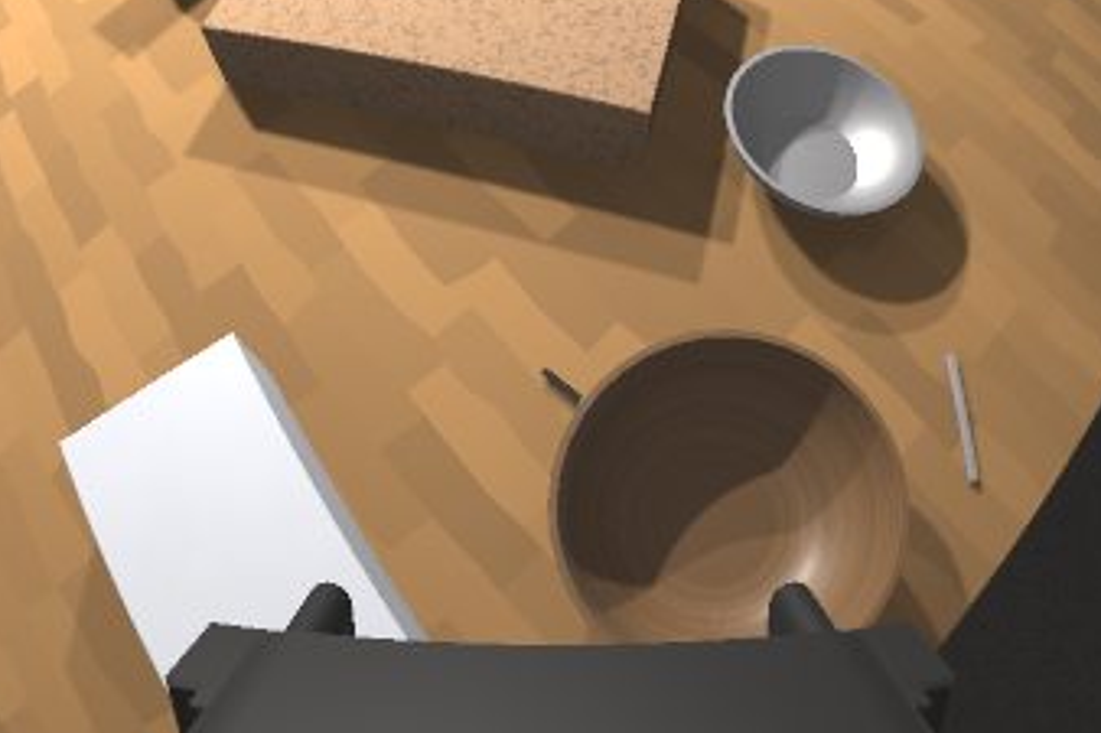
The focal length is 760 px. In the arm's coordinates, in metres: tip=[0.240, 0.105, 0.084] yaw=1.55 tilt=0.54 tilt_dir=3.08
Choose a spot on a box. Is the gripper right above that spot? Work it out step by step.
Box: at (219, 509)
Spot straight below the gripper: (551, 625)
Offset right in the image ~ -0.118 m
Offset up in the image ~ 0.033 m
Image right, in the arm's axes = (cos(yaw), sin(yaw)) = (cos(1.55), sin(1.55)) = (0.021, 1.000)
Image up, in the arm's axes = (-sin(yaw), cos(yaw)) = (-1.000, 0.021)
Move = offset right * image right + offset up * image up = -0.118 * (0.021, 1.000) + 0.033 * (-1.000, 0.021) = (-0.035, -0.117) m
Target = tip + move = (0.240, 0.105) + (-0.035, -0.117) = (0.205, -0.012) m
Distance to move = sqrt((-0.035)**2 + (-0.117)**2) = 0.122 m
Lined up (within 0.02 m)? 0.122 >= 0.02, so no
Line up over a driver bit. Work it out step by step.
Driver bit: at (962, 418)
Spot straight below the gripper: (551, 625)
Offset right in the image ~ 0.185 m
Offset up in the image ~ 0.080 m
Image right, in the arm's axes = (cos(yaw), sin(yaw)) = (cos(1.55), sin(1.55)) = (0.021, 1.000)
Image up, in the arm's axes = (-sin(yaw), cos(yaw)) = (-1.000, 0.021)
Move = offset right * image right + offset up * image up = 0.185 * (0.021, 1.000) + 0.080 * (-1.000, 0.021) = (-0.076, 0.187) m
Target = tip + move = (0.240, 0.105) + (-0.076, 0.187) = (0.164, 0.292) m
Distance to move = sqrt((-0.076)**2 + 0.187**2) = 0.202 m
Lined up to begin with (within 0.02 m)? 0.202 >= 0.02, so no
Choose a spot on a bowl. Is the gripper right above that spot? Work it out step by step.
Bowl: at (724, 493)
Spot straight below the gripper: (551, 625)
Offset right in the image ~ 0.069 m
Offset up in the image ~ 0.052 m
Image right, in the arm's axes = (cos(yaw), sin(yaw)) = (cos(1.55), sin(1.55)) = (0.021, 1.000)
Image up, in the arm's axes = (-sin(yaw), cos(yaw)) = (-1.000, 0.021)
Move = offset right * image right + offset up * image up = 0.069 * (0.021, 1.000) + 0.052 * (-1.000, 0.021) = (-0.051, 0.070) m
Target = tip + move = (0.240, 0.105) + (-0.051, 0.070) = (0.189, 0.175) m
Distance to move = sqrt((-0.051)**2 + 0.070**2) = 0.087 m
Lined up (within 0.02 m)? 0.087 >= 0.02, so no
